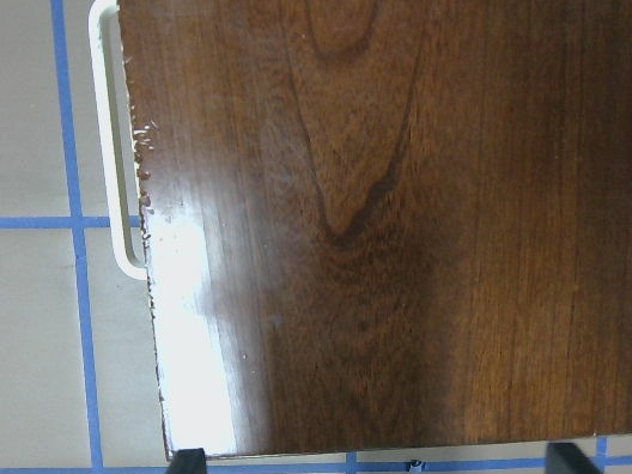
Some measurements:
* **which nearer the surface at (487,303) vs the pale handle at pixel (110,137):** the surface at (487,303)
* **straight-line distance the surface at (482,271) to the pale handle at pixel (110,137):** 9.4 inches
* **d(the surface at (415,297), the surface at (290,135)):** 4.0 inches
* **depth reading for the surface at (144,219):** 10.9 inches
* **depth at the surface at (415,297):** 11.0 inches
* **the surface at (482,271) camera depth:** 11.0 inches
